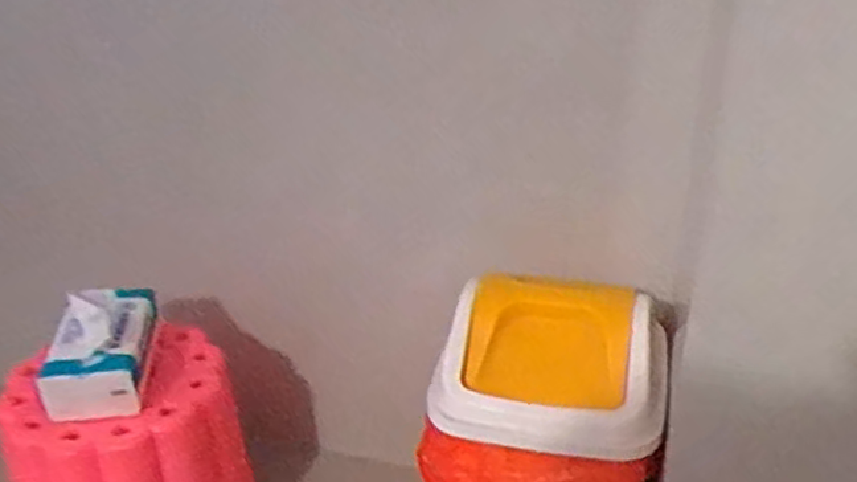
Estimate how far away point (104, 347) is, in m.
0.88
